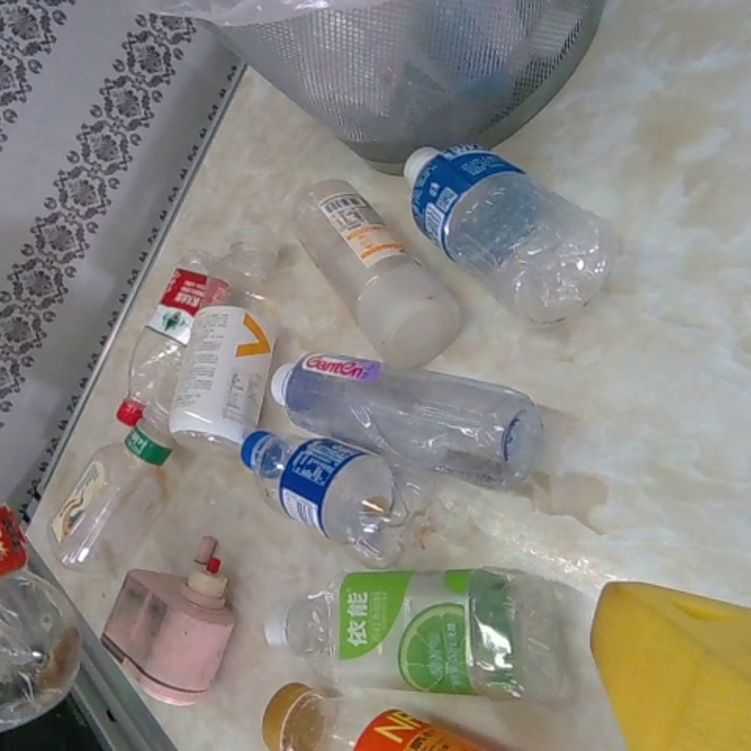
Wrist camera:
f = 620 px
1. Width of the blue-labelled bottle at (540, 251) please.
approx. 62 mm
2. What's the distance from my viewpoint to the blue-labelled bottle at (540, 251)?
approx. 320 mm
